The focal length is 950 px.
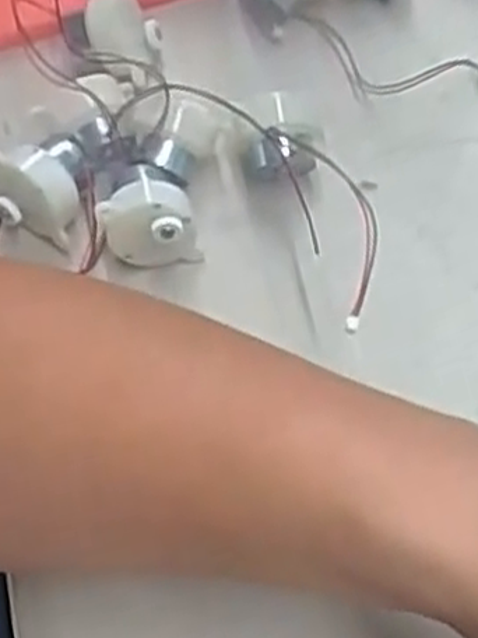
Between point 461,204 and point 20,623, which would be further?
point 461,204

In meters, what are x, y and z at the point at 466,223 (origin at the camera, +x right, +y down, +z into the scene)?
(0.085, -0.036, 0.354)

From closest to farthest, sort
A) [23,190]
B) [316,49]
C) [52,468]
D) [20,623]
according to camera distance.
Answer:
[52,468]
[20,623]
[23,190]
[316,49]

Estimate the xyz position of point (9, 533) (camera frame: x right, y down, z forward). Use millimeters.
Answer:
(-65, 61, 275)

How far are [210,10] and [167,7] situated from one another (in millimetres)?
18

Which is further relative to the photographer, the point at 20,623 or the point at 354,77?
the point at 354,77

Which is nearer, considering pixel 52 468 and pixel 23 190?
pixel 52 468

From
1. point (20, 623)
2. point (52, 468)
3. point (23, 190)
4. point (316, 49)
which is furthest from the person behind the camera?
point (316, 49)

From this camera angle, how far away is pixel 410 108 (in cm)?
37.4

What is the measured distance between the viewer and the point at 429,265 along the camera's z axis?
35.2 cm

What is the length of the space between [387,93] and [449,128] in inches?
1.08

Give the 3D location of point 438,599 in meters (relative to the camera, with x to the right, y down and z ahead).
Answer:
(0.045, 0.063, 0.207)

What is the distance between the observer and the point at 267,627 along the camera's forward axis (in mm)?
304

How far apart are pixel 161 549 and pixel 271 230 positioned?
5.61 inches

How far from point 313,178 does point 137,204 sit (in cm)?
7.2

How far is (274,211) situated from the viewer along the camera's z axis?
36.4 centimetres

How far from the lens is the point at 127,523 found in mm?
252

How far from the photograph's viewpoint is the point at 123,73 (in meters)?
0.377

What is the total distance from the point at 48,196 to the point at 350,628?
0.597ft

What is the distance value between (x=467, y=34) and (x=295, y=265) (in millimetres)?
126

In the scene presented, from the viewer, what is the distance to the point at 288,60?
0.392m

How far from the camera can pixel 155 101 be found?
34.9 cm

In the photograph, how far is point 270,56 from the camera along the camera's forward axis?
1.288 ft
